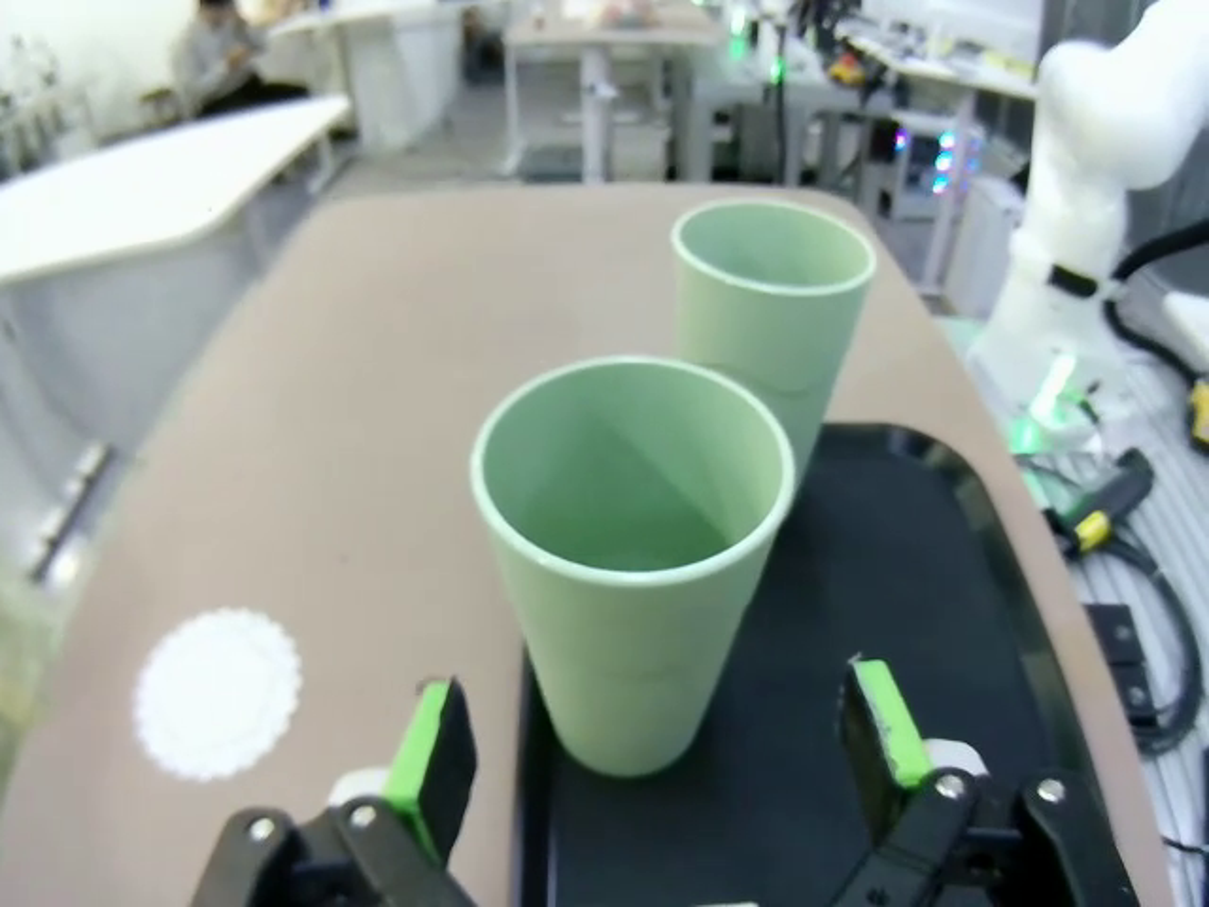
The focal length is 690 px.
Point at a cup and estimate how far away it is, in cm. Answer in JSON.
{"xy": [783, 322], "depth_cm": 25.9}
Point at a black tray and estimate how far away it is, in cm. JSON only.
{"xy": [892, 567], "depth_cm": 34.9}
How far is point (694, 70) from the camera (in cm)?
188.8
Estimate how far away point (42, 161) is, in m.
3.15
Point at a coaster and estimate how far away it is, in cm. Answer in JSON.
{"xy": [220, 681], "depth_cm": 30.3}
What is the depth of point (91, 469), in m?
1.67
